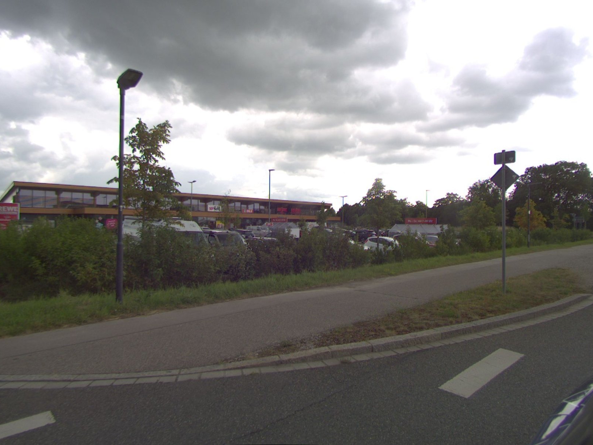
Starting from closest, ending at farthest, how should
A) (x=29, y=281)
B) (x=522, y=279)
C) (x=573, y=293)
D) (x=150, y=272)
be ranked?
(x=573, y=293), (x=150, y=272), (x=522, y=279), (x=29, y=281)

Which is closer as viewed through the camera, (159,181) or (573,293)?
(573,293)

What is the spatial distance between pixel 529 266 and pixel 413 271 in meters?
4.83

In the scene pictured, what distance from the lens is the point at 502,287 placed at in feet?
28.5

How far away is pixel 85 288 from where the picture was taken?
933cm

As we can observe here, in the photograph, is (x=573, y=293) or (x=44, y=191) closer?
(x=573, y=293)

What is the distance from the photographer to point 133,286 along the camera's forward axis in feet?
32.7

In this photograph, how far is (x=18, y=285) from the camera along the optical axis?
996 centimetres

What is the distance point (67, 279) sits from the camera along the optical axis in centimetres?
971

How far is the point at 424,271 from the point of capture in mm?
12535

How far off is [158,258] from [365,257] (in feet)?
33.6

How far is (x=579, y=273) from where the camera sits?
35.5ft

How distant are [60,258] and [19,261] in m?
1.75

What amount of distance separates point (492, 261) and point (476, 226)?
36.7ft

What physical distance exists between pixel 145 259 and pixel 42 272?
305 centimetres

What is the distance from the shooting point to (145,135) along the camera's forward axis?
1151 centimetres

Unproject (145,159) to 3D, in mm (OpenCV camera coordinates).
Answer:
(-4806, -1923, 11456)

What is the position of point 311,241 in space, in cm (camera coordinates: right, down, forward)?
(57, 68, 1384)

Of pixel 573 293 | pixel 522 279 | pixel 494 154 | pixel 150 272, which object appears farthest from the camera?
pixel 522 279

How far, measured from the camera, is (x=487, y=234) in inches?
1005

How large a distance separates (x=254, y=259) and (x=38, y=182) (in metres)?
59.2

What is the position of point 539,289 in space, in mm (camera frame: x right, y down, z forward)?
(5051, 1333, 7940)

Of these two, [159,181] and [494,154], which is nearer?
[494,154]
